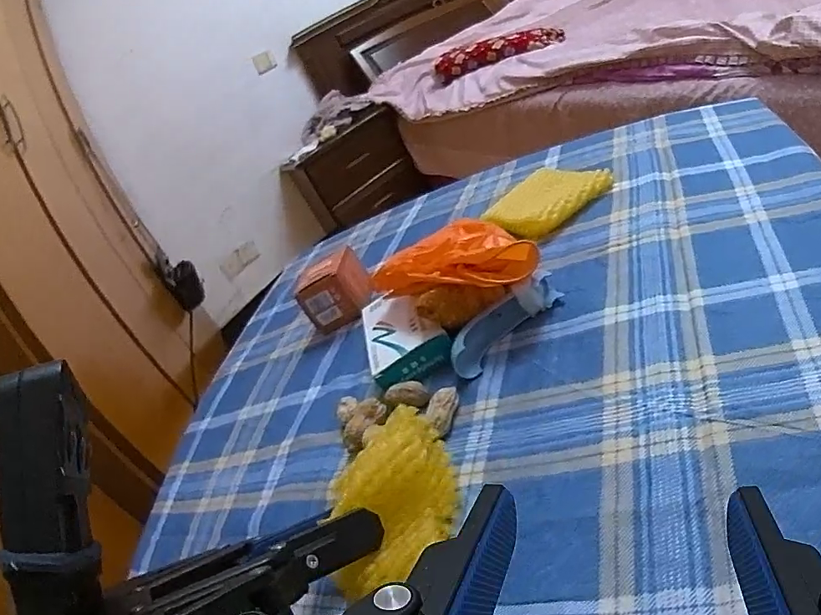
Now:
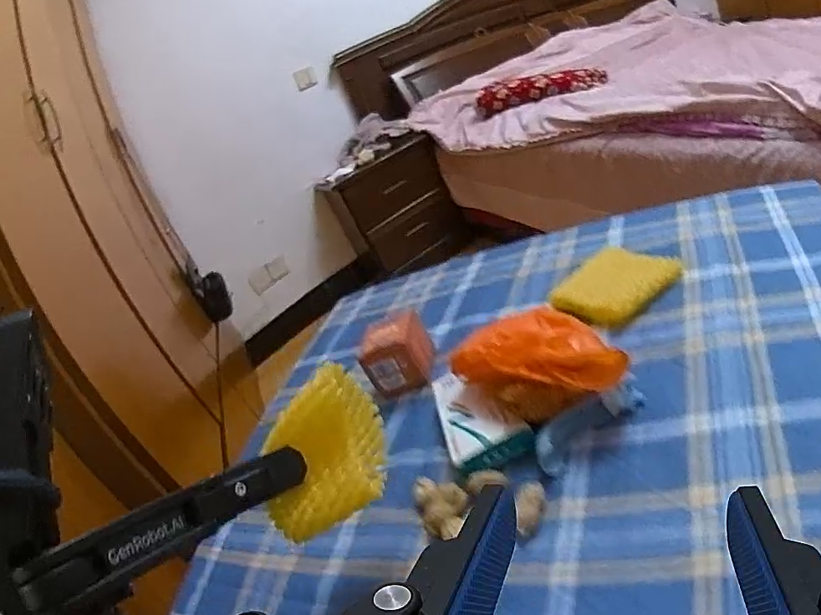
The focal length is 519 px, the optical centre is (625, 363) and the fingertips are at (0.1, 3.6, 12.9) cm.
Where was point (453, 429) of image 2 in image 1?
[375, 346]
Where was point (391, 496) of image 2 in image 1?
[321, 422]
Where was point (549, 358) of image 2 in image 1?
[460, 259]
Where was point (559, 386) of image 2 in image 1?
[472, 285]
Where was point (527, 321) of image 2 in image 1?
[446, 232]
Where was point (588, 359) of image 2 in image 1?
[500, 256]
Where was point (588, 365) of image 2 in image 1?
[501, 264]
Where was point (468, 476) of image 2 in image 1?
[388, 389]
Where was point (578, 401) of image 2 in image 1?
[494, 302]
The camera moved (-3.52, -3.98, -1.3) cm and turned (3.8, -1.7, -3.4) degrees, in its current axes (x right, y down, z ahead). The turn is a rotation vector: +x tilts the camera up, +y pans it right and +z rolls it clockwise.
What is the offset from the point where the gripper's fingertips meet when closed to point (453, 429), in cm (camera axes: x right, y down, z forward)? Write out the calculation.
Match in image 1: (375, 346)
Lens distortion: too large to triangulate
Depth by eye: about 29.9 cm
Right of the camera: about -10.4 cm
Down from the camera: about 4.0 cm
Offset = (right, down, depth) - fingertips = (-10.4, 4.0, 29.9) - (0.1, 3.6, 12.9) = (-10.5, 0.4, 17.0) cm
Between the fingers? no
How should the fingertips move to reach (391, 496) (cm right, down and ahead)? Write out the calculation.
Match in image 1: (321, 422)
Lens distortion: too large to triangulate
Depth by eye: about 29.6 cm
Right of the camera: about -14.8 cm
Down from the camera: about 8.4 cm
Offset = (right, down, depth) - fingertips = (-14.8, 8.4, 29.6) - (0.1, 3.6, 12.9) = (-14.9, 4.8, 16.7) cm
Between the fingers? no
